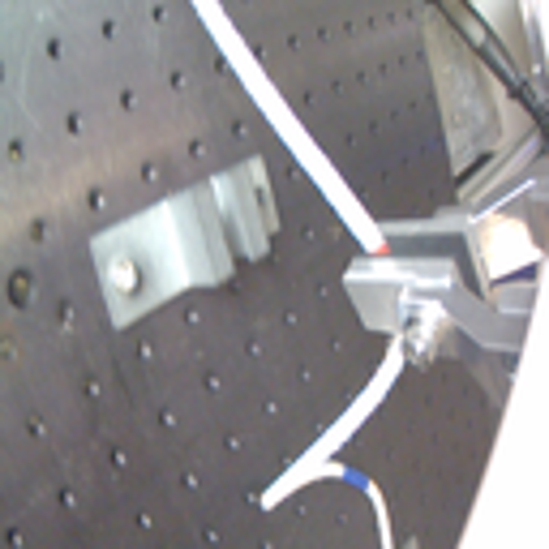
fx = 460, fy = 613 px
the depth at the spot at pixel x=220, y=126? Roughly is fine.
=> That's 21 centimeters.
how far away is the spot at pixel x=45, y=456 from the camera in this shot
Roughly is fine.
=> 16 centimeters.
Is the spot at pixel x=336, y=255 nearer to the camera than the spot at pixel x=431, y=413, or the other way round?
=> Going with the spot at pixel x=336, y=255.
